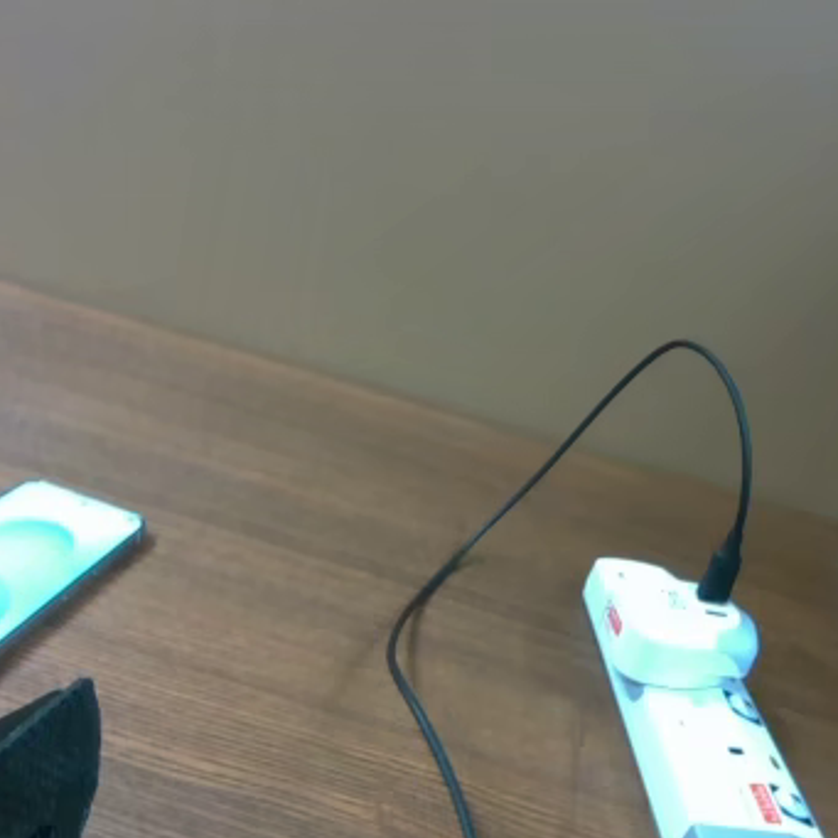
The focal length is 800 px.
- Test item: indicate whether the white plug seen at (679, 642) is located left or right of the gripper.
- right
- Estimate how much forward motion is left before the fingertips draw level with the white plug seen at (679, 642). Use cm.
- 21.9 cm
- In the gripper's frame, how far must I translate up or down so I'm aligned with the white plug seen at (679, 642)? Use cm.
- 16.2 cm down
